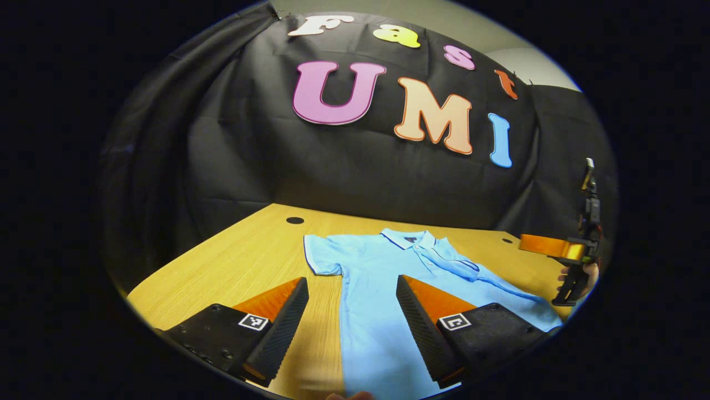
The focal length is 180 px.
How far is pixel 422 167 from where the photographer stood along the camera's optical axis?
1.861 ft

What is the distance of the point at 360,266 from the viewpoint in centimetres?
30.5

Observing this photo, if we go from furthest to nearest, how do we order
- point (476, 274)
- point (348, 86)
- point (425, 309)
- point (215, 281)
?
point (348, 86) → point (476, 274) → point (215, 281) → point (425, 309)

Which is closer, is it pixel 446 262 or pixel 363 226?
pixel 446 262

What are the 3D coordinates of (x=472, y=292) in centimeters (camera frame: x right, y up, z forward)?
(20.7, -17.5, 22.5)

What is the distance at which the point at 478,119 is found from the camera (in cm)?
50.8

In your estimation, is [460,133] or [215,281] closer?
[215,281]

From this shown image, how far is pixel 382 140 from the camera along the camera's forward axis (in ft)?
1.781

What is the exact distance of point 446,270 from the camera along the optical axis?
1.005ft

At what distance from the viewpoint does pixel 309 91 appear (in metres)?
0.489

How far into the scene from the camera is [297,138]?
0.539 meters

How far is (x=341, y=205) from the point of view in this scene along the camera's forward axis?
24.10 inches

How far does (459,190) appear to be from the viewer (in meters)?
0.591

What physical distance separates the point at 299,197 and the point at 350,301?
1.548 ft

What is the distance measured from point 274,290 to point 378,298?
0.547ft

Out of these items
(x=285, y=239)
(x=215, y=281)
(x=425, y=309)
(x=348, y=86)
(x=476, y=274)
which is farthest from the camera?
(x=348, y=86)

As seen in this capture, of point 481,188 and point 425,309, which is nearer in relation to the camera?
point 425,309

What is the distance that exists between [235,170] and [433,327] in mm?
714

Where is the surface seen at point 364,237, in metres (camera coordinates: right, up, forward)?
(0.024, -0.092, 0.438)

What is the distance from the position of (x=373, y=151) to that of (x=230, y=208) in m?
0.586

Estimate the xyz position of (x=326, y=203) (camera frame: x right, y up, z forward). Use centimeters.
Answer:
(-9.8, 0.5, 61.0)

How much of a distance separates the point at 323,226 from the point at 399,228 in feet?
0.847

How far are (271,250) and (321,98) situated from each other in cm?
55.4
